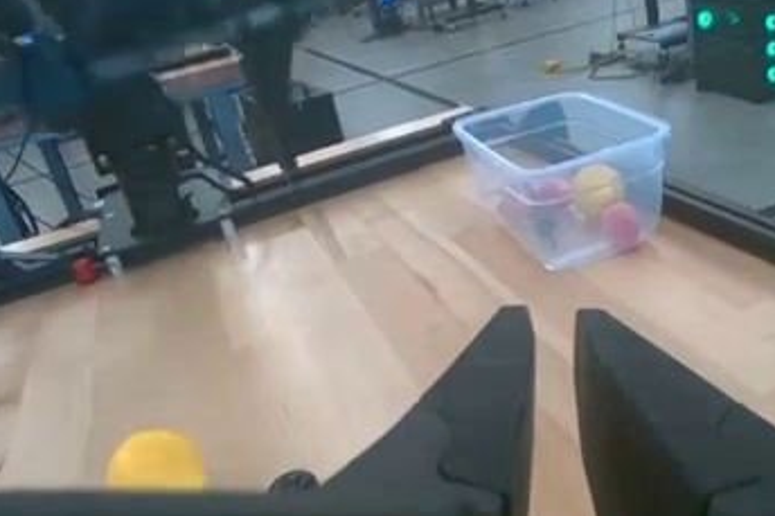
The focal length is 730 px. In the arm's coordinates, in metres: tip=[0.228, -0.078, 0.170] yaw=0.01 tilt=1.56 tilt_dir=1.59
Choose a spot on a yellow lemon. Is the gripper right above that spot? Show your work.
Yellow lemon: at (158, 465)
Where the gripper would land: below the picture
Error right in the picture: about -0.215 m
Error up in the picture: about 0.202 m
Picture right, in the arm's axes = (cos(yaw), sin(yaw)) = (cos(0.01), sin(0.01)) = (1.000, 0.010)
Picture up, in the arm's axes = (-sin(yaw), cos(yaw)) = (-0.010, 1.000)
Move = error right * picture right + error up * picture up = -0.215 * (1.000, 0.010) + 0.202 * (-0.010, 1.000) = (-0.217, 0.200) m
Goal = tip + move = (0.228, -0.078) + (-0.217, 0.200) = (0.011, 0.122) m
Distance to move = sqrt((-0.217)^2 + 0.200^2) = 0.295 m
Lined up (within 0.02 m)? 0.295 >= 0.02, so no
